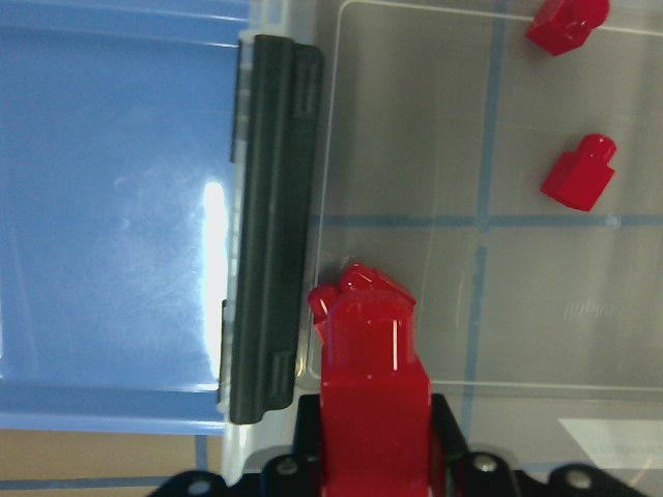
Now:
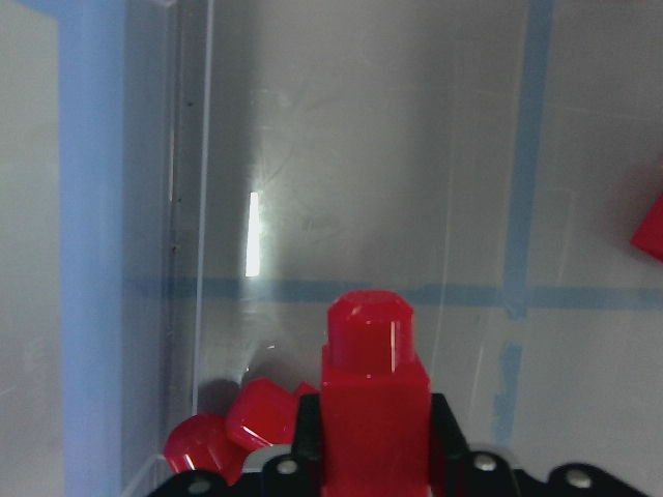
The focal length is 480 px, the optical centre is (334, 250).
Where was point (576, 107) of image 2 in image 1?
[511, 122]
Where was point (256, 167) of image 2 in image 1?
[351, 155]
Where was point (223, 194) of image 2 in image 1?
[334, 169]
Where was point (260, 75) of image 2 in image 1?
[355, 108]
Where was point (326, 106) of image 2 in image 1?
[387, 123]
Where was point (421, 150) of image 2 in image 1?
[434, 145]
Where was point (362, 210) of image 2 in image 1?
[404, 176]
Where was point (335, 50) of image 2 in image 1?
[392, 95]
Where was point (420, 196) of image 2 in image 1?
[434, 168]
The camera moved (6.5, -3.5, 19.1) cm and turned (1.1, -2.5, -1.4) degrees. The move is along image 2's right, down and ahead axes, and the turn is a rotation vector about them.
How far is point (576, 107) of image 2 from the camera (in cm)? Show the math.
Match in image 1: (511, 122)
Lens distortion: small
Without the rotation = (511, 122) rotated by (-1.1, 2.5, 1.4) degrees = (537, 134)
Shift in x = 537 − 576 = -39 px
Pixels from centre = 537 − 334 = 203 px
Depth = (focal length × move right − pixels from centre × move ahead) ÷ shift = (480 × 6.5 − 203 × 19.1) ÷ (-39) = (3120 − 3877.3) ÷ (-39) = -757.3 ÷ (-39) = 19.4 cm
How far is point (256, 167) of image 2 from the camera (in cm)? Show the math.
Match in image 1: (351, 155)
Lens distortion: small
Without the rotation = (351, 155) rotated by (-1.1, 2.5, 1.4) degrees = (374, 165)
Shift in x = 374 − 256 = 118 px
Pixels from centre = 374 − 334 = 40 px
Depth = (focal length × move right − pixels from centre × move ahead) ÷ shift = (480 × 6.5 − 40 × 19.1) ÷ 118 = (3120 − 764) ÷ 118 = 2356 ÷ 118 = 20.0 cm
